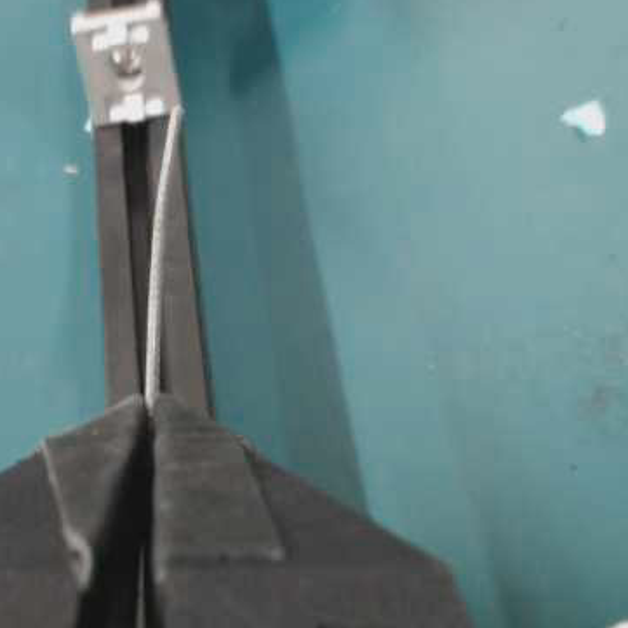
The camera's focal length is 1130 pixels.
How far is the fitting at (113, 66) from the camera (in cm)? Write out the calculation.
Real size ≈ 2.0 cm
Edges: (81, 73), (171, 55)
Apparent size = √((171 − 81)² + (73 − 55)²) = 92 px
Distance from the camera = focal length × real size / apparent size = 1130 × 2.0 / 92 = 24.6 cm
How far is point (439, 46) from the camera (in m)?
0.310
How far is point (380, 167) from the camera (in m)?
0.288
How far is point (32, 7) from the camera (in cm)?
34.4
